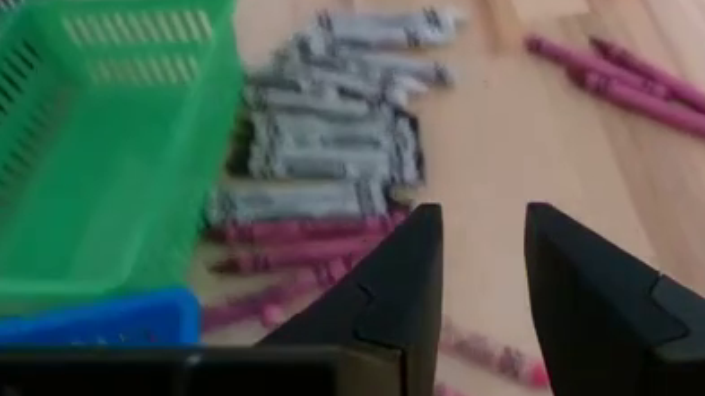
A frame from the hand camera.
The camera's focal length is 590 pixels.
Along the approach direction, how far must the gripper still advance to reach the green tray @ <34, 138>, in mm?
161
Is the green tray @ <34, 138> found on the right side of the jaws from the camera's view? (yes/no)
No.
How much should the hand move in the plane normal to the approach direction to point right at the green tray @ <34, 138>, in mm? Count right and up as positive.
-201, -48
